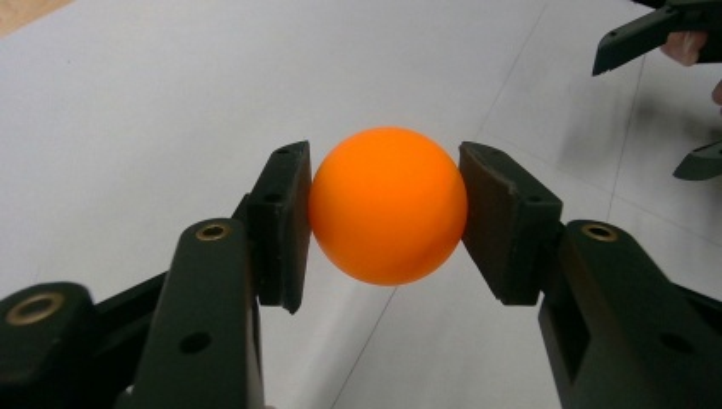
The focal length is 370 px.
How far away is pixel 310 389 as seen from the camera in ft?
0.52

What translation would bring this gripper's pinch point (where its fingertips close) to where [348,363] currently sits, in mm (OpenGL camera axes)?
(-10, -75, -57)

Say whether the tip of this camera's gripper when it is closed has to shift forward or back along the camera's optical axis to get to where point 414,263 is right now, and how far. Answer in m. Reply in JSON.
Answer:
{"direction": "back", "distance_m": 0.022}

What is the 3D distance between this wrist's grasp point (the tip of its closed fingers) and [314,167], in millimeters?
115

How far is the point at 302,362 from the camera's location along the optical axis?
162 mm

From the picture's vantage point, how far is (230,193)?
20.1 cm

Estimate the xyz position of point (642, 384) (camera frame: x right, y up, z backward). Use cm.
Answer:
(3.6, -2.3, -4.7)

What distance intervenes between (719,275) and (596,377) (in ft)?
0.76

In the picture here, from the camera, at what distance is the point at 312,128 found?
23.2 cm

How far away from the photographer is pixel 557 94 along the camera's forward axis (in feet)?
0.92

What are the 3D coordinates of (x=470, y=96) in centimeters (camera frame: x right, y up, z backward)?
(8.0, 7.8, -26.6)

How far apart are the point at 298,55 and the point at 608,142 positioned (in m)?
0.23

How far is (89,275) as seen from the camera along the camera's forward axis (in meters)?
0.17

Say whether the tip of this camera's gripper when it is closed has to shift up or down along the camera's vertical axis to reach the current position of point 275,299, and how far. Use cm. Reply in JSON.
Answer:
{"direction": "down", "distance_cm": 2.6}

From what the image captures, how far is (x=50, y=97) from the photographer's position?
220mm

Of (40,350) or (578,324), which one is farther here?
(578,324)

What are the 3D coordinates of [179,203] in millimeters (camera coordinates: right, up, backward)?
(-95, 1, -194)

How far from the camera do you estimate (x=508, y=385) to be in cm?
16.8

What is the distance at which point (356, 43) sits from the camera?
281 mm

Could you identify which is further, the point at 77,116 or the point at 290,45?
the point at 290,45

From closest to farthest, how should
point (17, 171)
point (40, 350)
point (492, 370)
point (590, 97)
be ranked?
point (40, 350)
point (492, 370)
point (17, 171)
point (590, 97)

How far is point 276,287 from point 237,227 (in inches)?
0.66

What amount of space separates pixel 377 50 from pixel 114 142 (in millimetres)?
187

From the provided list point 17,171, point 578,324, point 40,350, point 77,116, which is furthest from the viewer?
point 77,116

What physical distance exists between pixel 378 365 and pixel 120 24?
0.934 feet

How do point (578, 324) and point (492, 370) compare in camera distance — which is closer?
point (578, 324)

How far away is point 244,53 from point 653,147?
0.30 m
